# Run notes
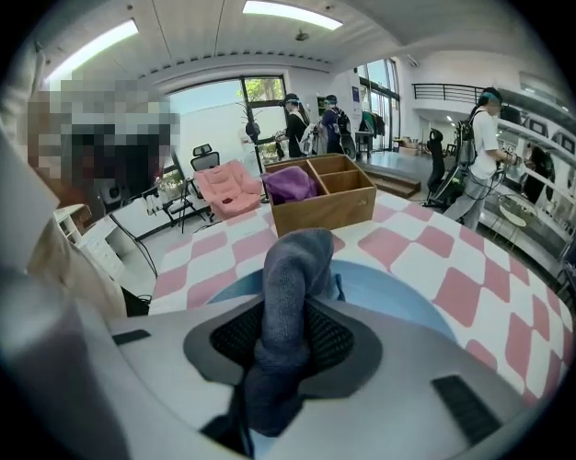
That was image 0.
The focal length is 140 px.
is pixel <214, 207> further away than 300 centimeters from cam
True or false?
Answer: False
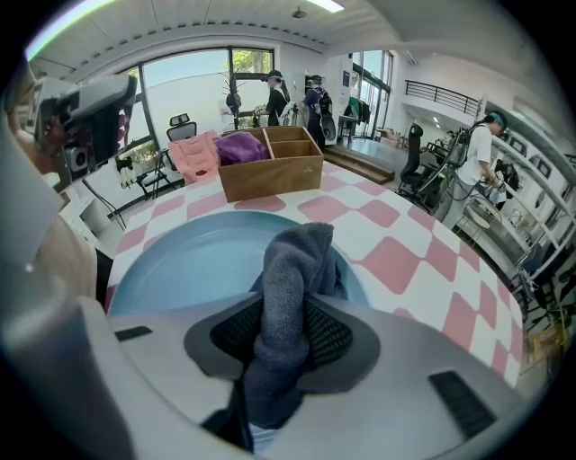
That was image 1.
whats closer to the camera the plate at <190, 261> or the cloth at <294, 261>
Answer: The cloth, by the look of it.
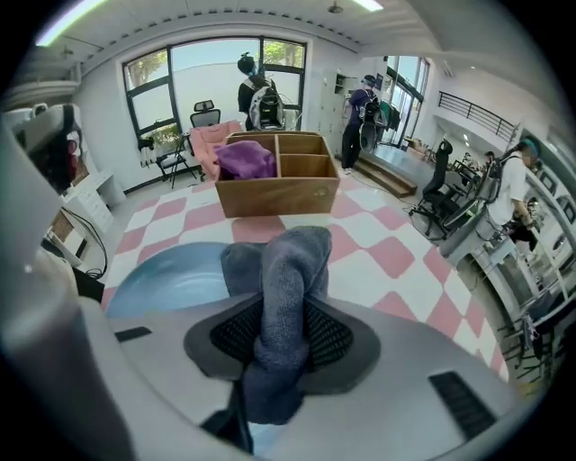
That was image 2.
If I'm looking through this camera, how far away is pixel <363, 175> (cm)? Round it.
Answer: Close to 236 centimeters.
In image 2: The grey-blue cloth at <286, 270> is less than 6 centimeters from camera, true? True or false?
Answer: False
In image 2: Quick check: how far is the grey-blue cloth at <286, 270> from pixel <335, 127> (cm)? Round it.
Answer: They're about 329 centimeters apart.
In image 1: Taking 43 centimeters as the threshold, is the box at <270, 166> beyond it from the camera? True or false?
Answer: False
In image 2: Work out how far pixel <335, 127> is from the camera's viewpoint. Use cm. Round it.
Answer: It's 239 centimeters away.
